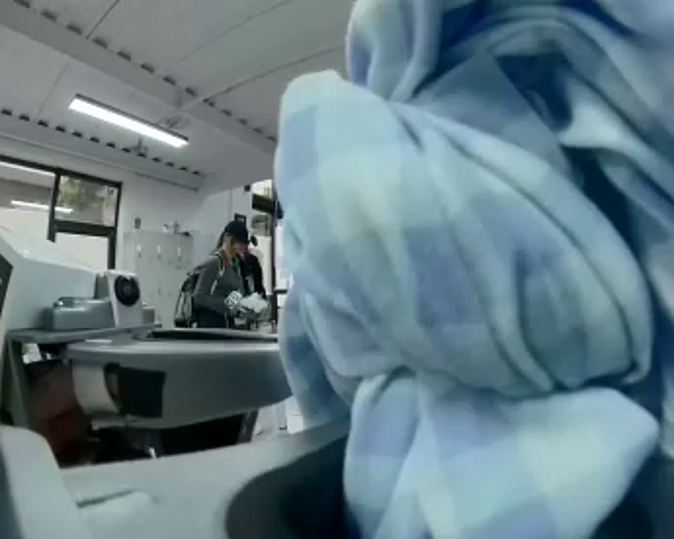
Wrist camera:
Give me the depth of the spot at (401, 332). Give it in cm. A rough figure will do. 6 cm
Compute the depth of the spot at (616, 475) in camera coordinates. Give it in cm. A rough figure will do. 3 cm
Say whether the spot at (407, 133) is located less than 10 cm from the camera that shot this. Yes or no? yes
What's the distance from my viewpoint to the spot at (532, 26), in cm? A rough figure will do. 5 cm
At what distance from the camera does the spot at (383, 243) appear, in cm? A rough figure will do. 6 cm
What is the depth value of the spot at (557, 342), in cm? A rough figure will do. 5 cm
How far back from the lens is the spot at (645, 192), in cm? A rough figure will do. 4 cm
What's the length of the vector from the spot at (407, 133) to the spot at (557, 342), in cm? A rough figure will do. 6 cm
